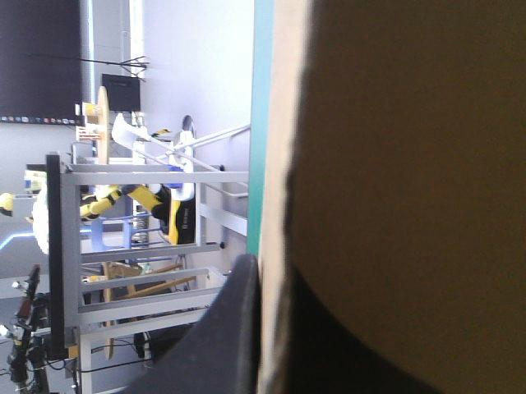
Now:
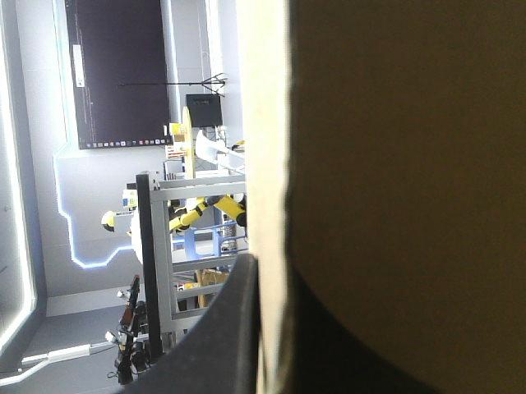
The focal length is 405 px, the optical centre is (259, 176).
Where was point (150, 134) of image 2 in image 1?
[59, 112]
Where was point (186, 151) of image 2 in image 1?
[101, 134]
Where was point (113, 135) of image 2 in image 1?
[14, 109]
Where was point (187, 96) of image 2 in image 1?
[103, 76]
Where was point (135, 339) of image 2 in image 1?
[32, 333]
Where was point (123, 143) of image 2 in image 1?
[25, 119]
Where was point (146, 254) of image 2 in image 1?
[53, 243]
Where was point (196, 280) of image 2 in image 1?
[102, 273]
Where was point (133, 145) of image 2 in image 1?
[37, 123]
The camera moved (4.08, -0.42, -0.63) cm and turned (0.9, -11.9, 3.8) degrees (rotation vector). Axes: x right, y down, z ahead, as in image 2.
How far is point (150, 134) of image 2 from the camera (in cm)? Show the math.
In image 1: (59, 112)
Lens distortion: small
Corrected for the turn = (59, 112) rotated by (-0.9, 11.9, -3.8) degrees = (152, 133)
Shift in x = 152 − 150 = 2 px, too small to triangulate
Estimated depth ≈ 598.7 cm
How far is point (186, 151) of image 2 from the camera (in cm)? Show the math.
In image 1: (101, 134)
Lens distortion: small
Corrected for the turn = (101, 134) rotated by (-0.9, 11.9, -3.8) degrees = (190, 150)
Shift in x = 190 − 186 = 4 px, too small to triangulate
Estimated depth ≈ 345.1 cm
